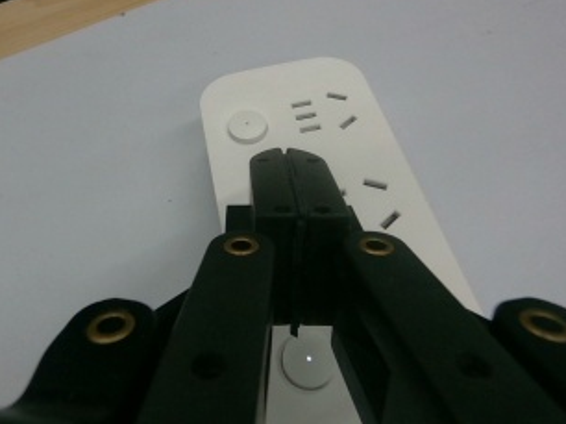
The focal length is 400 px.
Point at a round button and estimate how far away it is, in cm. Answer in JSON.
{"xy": [248, 126], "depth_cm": 14.7}
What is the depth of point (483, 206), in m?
0.164
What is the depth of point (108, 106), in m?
0.202
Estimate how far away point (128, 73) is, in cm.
21.3
